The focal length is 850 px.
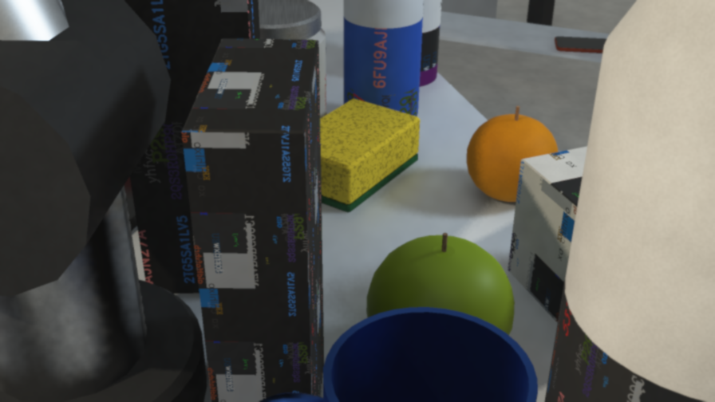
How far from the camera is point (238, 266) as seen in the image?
322 millimetres

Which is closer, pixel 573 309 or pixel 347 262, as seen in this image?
pixel 573 309

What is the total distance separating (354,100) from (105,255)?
0.333 metres

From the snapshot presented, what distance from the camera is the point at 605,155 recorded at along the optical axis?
0.222 meters

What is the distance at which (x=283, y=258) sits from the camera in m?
0.320

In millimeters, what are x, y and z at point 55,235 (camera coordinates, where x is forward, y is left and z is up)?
(316, 113, -13)

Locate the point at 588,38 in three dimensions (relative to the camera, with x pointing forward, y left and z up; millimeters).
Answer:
(1825, -497, 349)

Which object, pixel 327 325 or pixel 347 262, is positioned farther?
pixel 347 262

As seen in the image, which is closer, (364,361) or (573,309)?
(573,309)

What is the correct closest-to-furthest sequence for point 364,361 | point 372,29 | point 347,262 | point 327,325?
point 364,361 → point 327,325 → point 347,262 → point 372,29

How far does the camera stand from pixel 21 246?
1.050 feet

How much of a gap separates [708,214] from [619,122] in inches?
1.24

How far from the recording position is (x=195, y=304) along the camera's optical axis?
0.504 meters

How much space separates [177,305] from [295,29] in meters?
0.248

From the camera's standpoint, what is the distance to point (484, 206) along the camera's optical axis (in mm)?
601

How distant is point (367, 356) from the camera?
1.075 ft

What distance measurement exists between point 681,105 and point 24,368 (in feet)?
0.992

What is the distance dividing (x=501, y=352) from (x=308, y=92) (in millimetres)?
122

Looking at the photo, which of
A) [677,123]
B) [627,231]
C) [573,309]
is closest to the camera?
[677,123]

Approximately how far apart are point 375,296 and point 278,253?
122mm

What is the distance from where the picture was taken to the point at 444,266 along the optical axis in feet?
1.375

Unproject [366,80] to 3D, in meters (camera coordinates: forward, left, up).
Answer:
(0.658, -0.007, 0.093)

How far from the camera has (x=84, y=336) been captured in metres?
0.373
